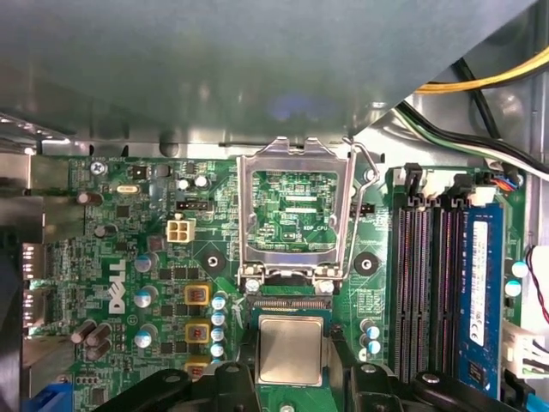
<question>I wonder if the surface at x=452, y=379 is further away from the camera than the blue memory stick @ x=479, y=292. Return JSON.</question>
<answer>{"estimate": false}</answer>
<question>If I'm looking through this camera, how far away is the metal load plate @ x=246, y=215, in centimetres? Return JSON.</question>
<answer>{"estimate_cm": 15.3}</answer>
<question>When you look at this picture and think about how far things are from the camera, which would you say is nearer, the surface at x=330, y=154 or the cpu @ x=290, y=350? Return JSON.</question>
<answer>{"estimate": "surface at x=330, y=154"}</answer>
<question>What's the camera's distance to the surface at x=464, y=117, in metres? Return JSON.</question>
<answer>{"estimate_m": 0.179}</answer>
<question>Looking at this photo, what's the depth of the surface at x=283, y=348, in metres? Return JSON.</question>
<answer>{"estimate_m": 0.160}</answer>
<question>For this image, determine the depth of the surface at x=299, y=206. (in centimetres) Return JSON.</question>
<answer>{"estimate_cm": 16.9}</answer>
